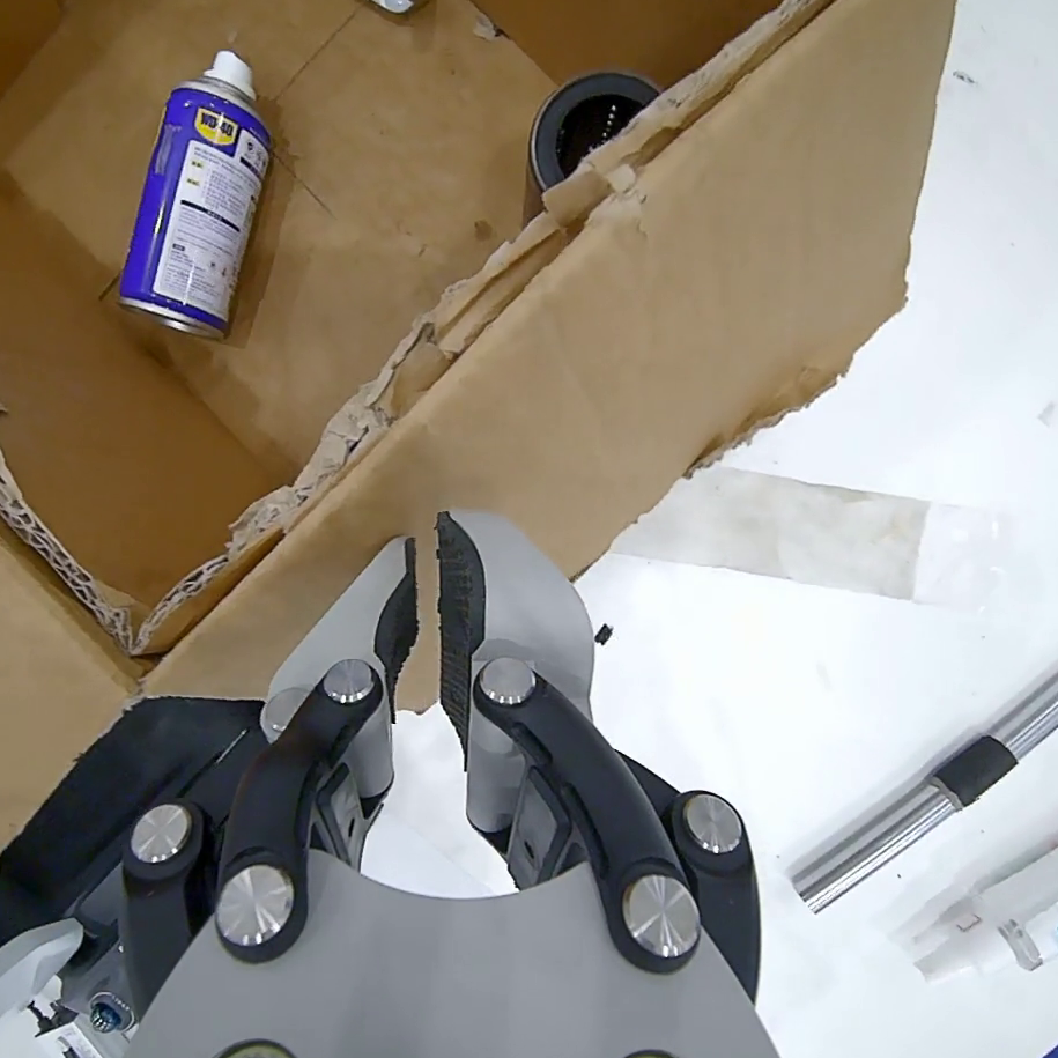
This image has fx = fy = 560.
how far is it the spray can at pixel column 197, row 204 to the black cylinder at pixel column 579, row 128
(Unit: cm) 15.5 centimetres
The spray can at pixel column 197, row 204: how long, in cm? 12.0 centimetres
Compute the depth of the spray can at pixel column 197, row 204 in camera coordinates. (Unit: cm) 22.6 centimetres
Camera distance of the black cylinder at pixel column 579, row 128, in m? 0.188 metres
